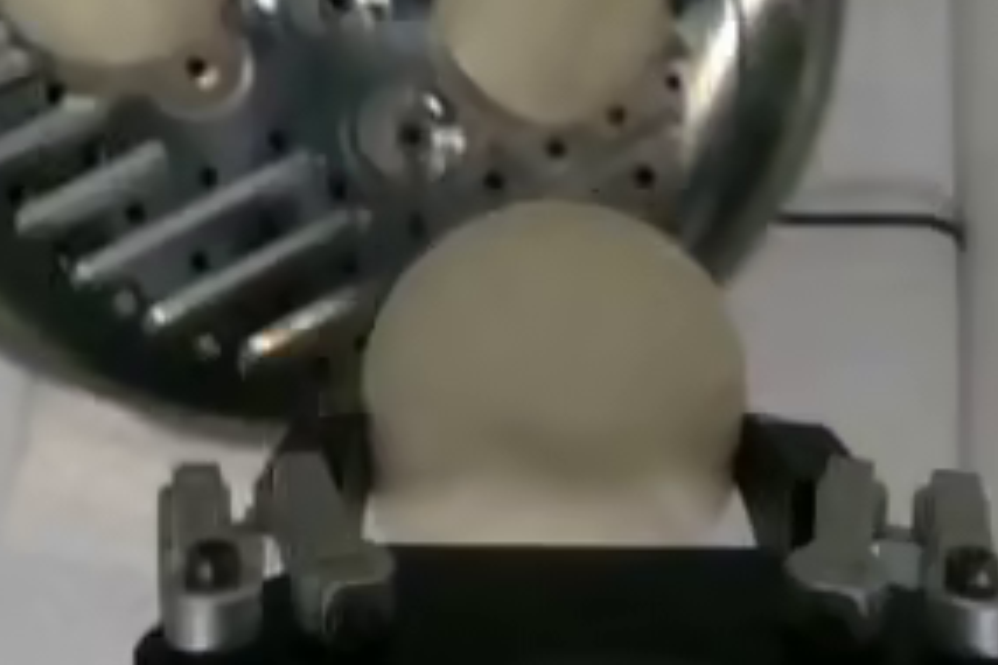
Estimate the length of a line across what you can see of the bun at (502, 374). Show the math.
True span: about 7.6 cm
Edges: (362, 374), (747, 374)
Span in pixels = 747 - 362 = 385 px
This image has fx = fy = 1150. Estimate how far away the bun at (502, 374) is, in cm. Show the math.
Distance = focal length * true span / span in pixels = 1150 * 7.6 / 385 = 22.7 cm
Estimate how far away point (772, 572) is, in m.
0.16
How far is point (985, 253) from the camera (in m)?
0.56
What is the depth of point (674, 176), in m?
0.38
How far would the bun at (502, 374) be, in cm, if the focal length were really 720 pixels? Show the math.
Distance = focal length * true span / span in pixels = 720 * 7.6 / 385 = 14.2 cm
